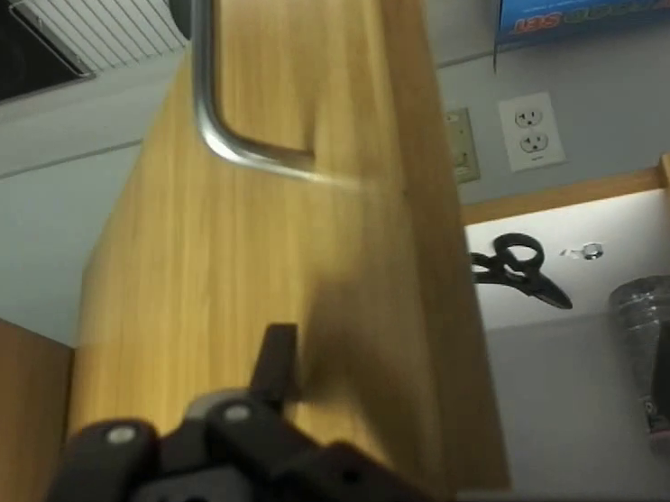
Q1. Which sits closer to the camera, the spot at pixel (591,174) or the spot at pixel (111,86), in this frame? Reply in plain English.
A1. The spot at pixel (591,174) is nearer the lens.

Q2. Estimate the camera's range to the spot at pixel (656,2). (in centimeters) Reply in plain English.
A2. 78.5 cm, roughly.

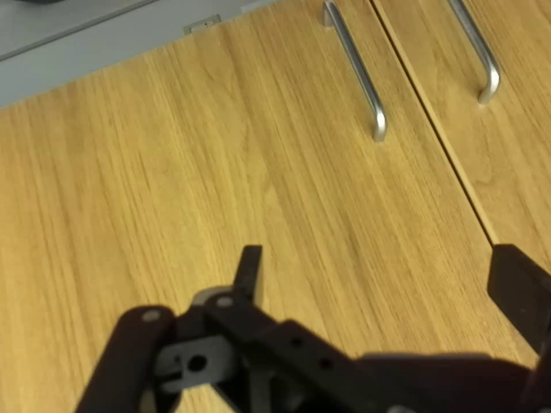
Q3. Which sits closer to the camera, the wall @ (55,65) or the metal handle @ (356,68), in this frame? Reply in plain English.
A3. The metal handle is nearer the lens.

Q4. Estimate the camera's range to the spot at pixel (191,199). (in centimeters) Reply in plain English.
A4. 30.1 cm, roughly.

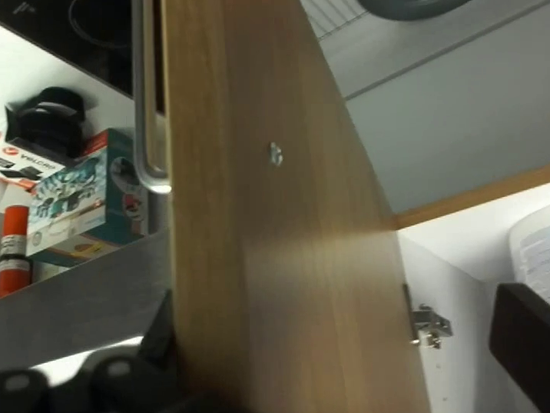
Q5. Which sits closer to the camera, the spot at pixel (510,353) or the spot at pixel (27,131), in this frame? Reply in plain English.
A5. The spot at pixel (510,353) is nearer the lens.

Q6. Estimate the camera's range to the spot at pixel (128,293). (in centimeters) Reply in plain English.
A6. 43.0 cm, roughly.

